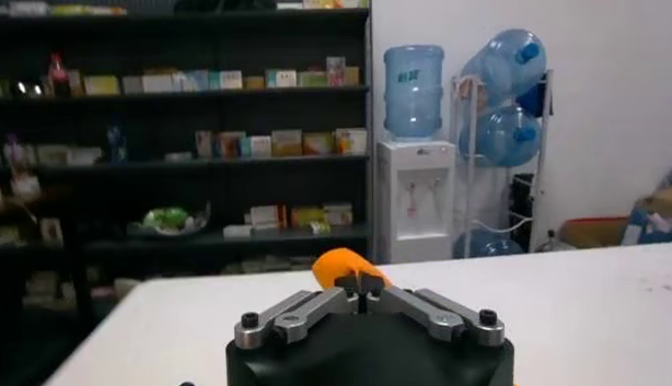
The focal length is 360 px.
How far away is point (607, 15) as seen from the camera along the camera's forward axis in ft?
5.912

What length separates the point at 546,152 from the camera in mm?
1989

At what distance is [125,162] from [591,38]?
7.815 ft

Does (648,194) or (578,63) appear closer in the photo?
(578,63)

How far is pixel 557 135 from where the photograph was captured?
1965mm

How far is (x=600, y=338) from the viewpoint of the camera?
0.441 metres

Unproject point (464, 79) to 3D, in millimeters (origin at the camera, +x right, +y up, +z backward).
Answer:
(577, 510, -1602)

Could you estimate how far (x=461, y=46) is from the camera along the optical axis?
1800 millimetres

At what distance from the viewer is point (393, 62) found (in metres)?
1.532

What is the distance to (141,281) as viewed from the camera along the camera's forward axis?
5.937ft

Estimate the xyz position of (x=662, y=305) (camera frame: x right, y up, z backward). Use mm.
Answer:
(464, -160, -502)

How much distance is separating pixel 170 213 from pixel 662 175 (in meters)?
2.722

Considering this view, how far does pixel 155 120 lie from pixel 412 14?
1376 mm

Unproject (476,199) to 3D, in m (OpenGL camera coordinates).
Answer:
(0.801, -0.038, -2.035)

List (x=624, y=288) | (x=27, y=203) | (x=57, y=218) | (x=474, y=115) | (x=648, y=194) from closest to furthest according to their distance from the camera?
(x=624, y=288), (x=27, y=203), (x=474, y=115), (x=57, y=218), (x=648, y=194)

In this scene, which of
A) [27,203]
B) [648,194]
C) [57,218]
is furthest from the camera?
[648,194]

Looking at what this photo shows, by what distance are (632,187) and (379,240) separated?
156.2cm

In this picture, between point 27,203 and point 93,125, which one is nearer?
point 27,203

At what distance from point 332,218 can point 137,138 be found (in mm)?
1072

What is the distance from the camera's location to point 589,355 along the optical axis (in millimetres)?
413

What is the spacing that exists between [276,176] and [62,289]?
122.7 centimetres

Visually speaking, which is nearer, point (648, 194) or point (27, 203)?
point (27, 203)

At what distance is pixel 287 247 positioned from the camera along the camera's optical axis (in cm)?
195.4
